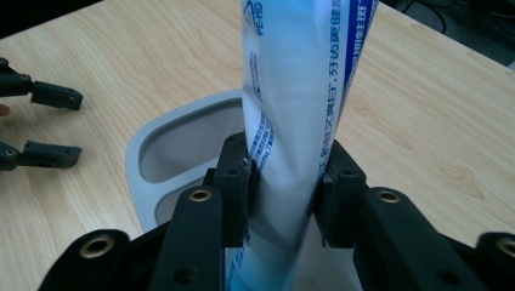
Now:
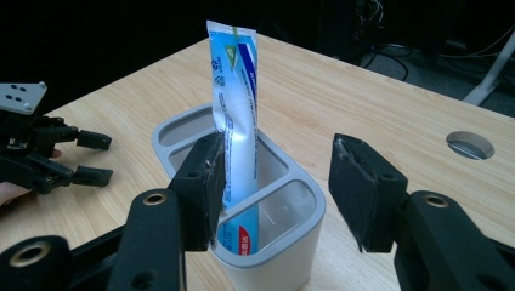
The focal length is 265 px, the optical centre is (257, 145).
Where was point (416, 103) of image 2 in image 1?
[508, 96]
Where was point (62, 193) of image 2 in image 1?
[11, 169]
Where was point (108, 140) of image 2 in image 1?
[78, 97]
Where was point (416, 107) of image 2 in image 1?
[508, 102]
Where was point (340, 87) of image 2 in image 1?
[403, 57]
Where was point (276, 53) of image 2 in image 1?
out of view
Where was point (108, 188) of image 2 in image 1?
[76, 170]
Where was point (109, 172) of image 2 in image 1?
[77, 151]
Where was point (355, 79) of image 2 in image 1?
[424, 46]
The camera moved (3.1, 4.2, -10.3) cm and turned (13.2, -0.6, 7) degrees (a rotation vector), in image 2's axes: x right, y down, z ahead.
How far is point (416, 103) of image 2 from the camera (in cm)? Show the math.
Same point in image 1: (508, 96)
Lens distortion: small
Without the rotation = (508, 96) rotated by (-13.2, 0.6, -7) degrees = (502, 128)
Disparity in x = 502 - 416 = 86 px
Pixels from centre = 502 - 257 = 245 px
Depth = (focal length * move right - pixels from centre * move ahead) / disparity = (265 * 3.1 - 245 * (-10.3)) / 86 = (821.5 - (-2523.5)) / 86 = 3345 / 86 = 38.9 cm
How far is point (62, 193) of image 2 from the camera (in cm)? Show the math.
Same point in image 1: (11, 169)
Lens distortion: small
Without the rotation = (11, 169) rotated by (-13.2, 0.6, -7) degrees = (10, 264)
Disparity in y = 264 - 193 = 71 px
Pixels from centre = 264 - 145 = 119 px
Depth = (focal length * move down - pixels from centre * move ahead) / disparity = (265 * 4.2 - 119 * (-10.3)) / 71 = (1113 - (-1225.7)) / 71 = 2338.7 / 71 = 32.9 cm
